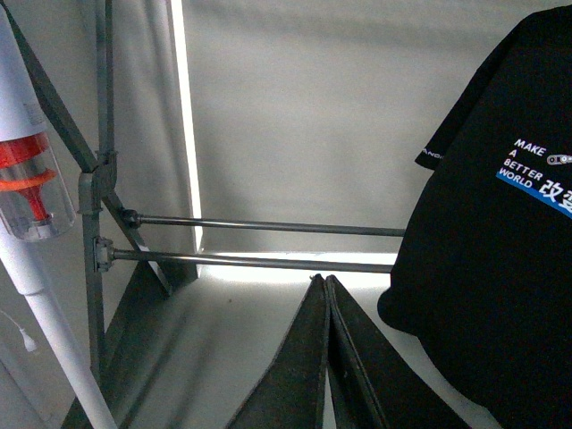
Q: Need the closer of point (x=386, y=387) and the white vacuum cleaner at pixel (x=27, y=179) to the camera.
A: Point (x=386, y=387) is closer.
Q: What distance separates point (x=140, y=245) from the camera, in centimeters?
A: 128.1 centimeters from the camera.
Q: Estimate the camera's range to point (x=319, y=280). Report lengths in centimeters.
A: About 9.3 centimeters from the camera.
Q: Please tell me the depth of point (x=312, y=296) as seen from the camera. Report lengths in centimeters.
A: Maybe 8.7 centimeters.
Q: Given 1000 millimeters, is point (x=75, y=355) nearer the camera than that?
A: Yes
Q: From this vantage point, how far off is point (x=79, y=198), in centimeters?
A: It's about 85.4 centimeters away.
